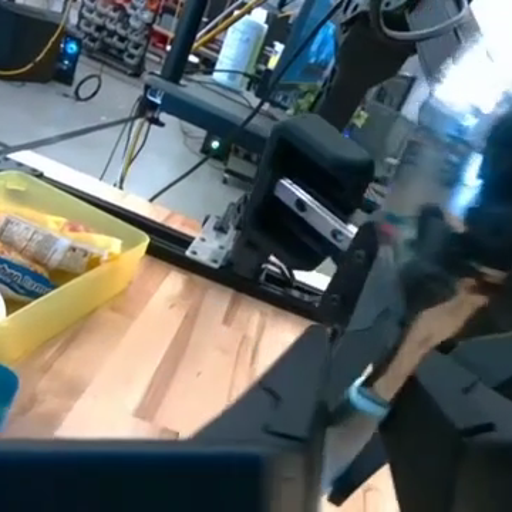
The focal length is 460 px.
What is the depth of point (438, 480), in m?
0.065
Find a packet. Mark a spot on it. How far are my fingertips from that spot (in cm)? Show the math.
Where the fingertips would meet: pixel (351, 340), depth ≈ 11.0 cm
Packet: pixel (50, 239), depth ≈ 42.4 cm
Ahead = object depth - fingertip depth = 42.4 - 11.0 = 31.4 cm
Right of the fingertips ≈ -24.9 cm
Down from the fingertips ≈ -3.8 cm
Total distance = sqrt(ahead^2 + right^2 + down^2) = sqrt(31.4^2 + (-24.9)^2 + (-3.8)^2) = 40.3 cm
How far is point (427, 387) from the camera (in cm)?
7.2
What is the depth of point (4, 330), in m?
0.347
